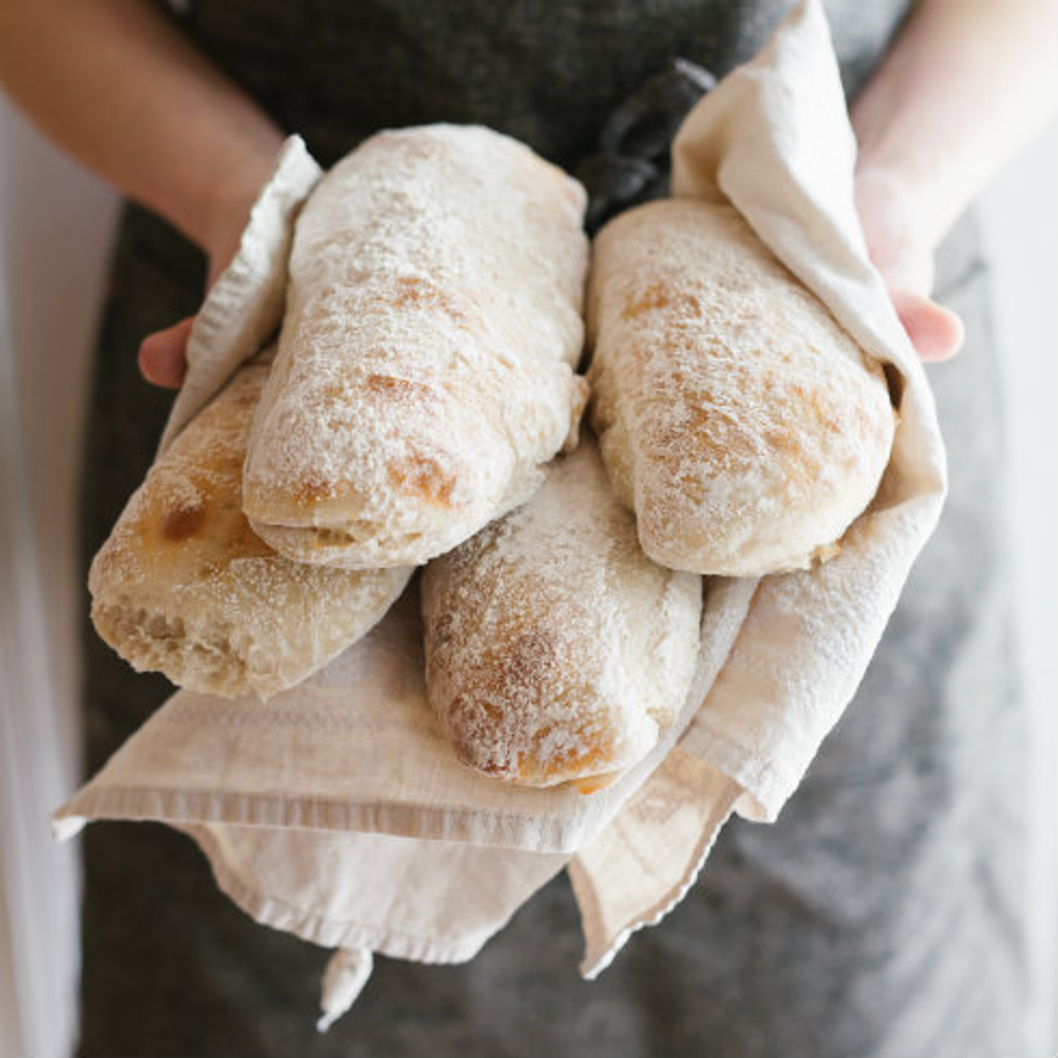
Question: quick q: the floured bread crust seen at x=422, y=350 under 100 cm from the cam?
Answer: Yep

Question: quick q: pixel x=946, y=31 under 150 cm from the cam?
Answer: Yep

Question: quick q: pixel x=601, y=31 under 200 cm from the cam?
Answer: Yep

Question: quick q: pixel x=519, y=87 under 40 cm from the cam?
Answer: Nope

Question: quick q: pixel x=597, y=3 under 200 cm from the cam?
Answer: Yep

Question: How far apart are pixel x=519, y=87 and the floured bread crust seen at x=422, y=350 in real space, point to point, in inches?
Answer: ~12 in

